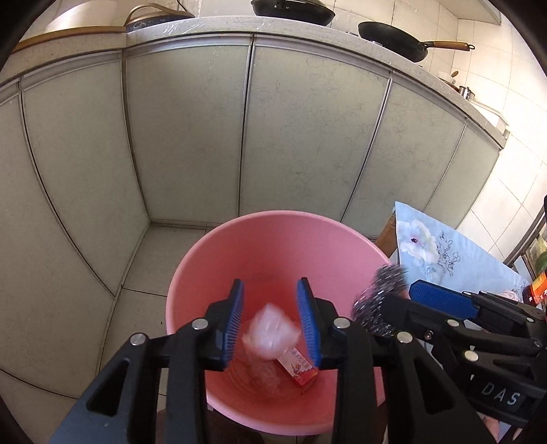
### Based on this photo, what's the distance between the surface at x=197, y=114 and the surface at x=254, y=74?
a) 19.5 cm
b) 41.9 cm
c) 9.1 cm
a)

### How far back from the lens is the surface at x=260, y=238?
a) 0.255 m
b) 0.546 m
a)

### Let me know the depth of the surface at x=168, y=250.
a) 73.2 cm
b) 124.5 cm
a)

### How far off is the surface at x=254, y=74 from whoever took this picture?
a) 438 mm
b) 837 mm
a)

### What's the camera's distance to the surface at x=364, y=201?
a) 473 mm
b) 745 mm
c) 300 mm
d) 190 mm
b)

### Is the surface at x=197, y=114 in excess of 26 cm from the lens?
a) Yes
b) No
a)

